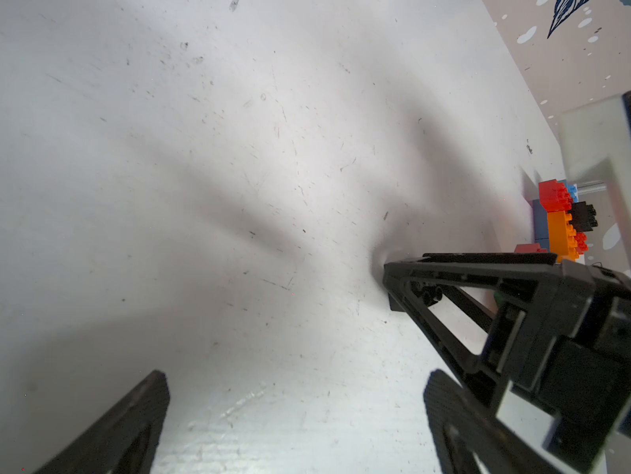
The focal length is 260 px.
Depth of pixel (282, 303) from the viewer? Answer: 140 mm
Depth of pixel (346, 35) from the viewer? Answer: 200 mm
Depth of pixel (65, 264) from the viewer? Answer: 87 mm
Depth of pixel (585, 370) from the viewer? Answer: 108 mm
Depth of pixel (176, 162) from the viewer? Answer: 113 mm
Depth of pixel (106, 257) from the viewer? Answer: 94 mm
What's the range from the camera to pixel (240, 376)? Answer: 122 mm
